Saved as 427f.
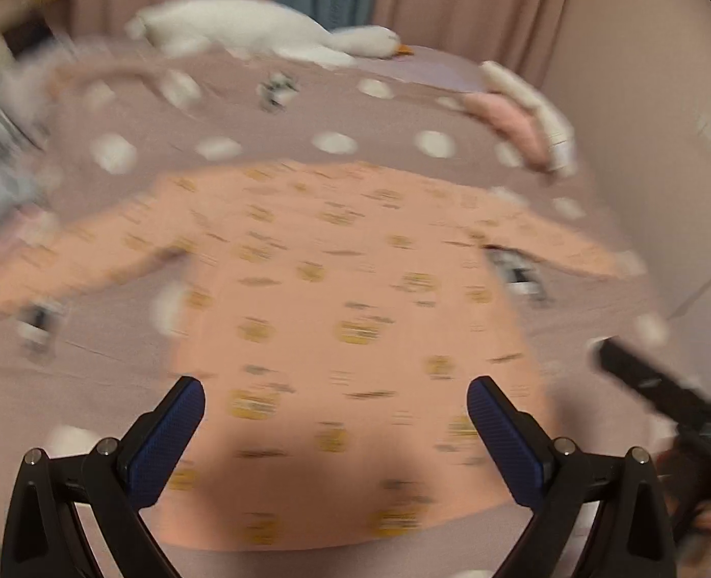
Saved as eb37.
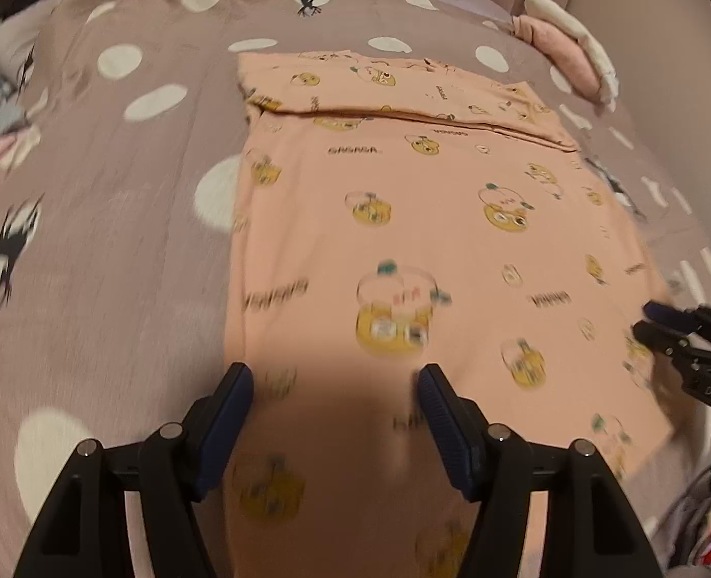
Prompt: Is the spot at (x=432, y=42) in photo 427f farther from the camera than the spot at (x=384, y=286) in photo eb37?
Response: yep

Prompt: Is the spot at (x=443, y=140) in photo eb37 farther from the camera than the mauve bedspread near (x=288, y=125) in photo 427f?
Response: nope

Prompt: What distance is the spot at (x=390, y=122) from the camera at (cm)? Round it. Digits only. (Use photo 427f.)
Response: 54

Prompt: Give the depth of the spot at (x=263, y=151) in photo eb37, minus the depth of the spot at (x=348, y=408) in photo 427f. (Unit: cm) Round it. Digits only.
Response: -5

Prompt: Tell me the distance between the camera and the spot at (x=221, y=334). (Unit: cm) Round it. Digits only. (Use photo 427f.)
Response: 25

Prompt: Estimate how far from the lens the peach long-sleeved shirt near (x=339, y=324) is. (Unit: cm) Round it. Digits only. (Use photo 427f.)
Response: 28

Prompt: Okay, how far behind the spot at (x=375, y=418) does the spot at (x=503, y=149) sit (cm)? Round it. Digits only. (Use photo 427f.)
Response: 35

